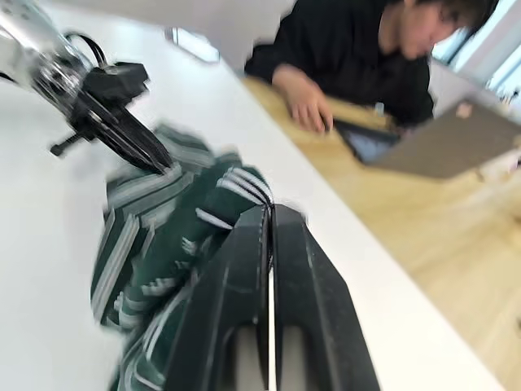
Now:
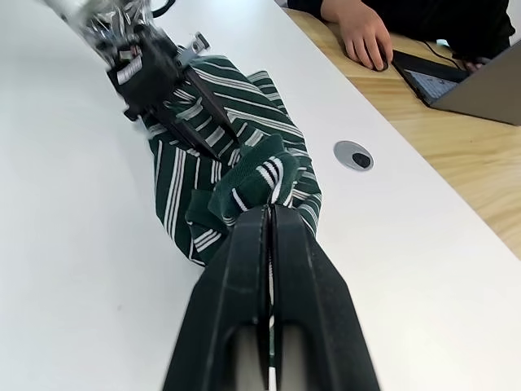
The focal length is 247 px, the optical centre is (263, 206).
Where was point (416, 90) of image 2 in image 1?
[353, 152]
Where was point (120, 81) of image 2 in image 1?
moved
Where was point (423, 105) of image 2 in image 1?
[359, 166]
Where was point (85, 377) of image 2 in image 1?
out of view
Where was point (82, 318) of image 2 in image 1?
out of view
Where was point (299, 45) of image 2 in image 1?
[251, 110]
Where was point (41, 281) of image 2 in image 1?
out of view
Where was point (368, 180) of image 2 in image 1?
hidden
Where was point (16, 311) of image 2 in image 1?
out of view
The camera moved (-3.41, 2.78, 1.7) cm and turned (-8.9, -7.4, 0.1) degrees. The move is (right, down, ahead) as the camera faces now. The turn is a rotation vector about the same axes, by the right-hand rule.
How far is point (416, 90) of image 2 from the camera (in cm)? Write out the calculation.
In image 1: (353, 152)
Lens distortion: small
With the camera's turn undone = (353, 152) rotated by (8.9, 7.4, -0.1) degrees = (397, 105)
Shift in x = 397 - 416 = -19 px
Pixels from centre = 397 - 263 = 134 px
Depth = (focal length * move right - pixels from centre * move ahead) / shift = (247 * (-3.41) - 134 * 1.7) / (-19) = (-842.27 - 227.8) / (-19) = -1070.07 / (-19) = 56.3 cm
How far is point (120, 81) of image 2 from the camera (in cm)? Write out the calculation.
In image 1: it moved, so can't triangulate
Depth ~ 20.9 cm
